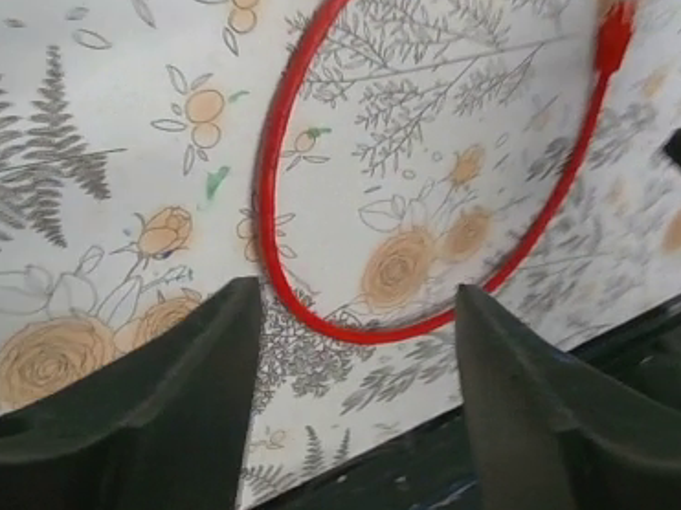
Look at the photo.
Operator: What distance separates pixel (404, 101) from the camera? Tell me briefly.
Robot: Depth: 0.274 meters.
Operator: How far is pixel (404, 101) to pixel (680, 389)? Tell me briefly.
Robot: Close to 0.337 meters.
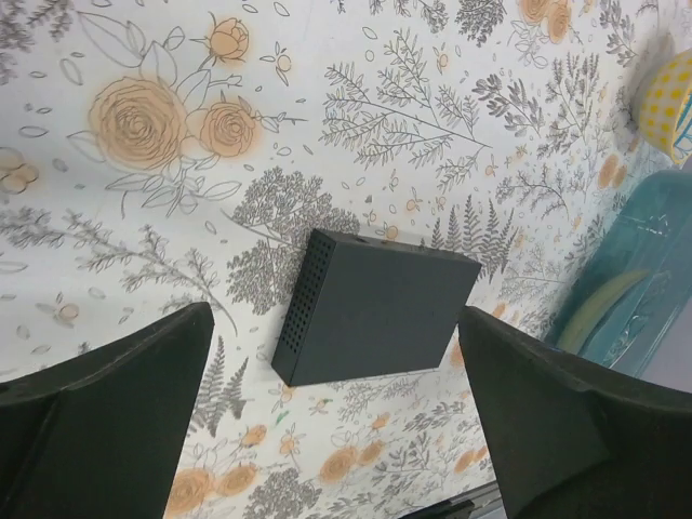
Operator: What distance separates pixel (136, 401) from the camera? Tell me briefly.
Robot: Depth: 0.096 meters.
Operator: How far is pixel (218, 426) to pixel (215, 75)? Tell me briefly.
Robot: Close to 0.213 meters.
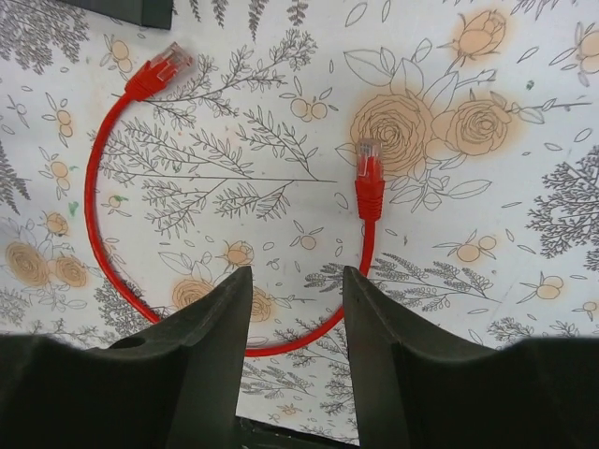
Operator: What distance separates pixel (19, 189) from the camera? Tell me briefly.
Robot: Depth: 0.257 meters.
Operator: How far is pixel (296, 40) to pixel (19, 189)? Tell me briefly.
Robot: Close to 0.222 meters.
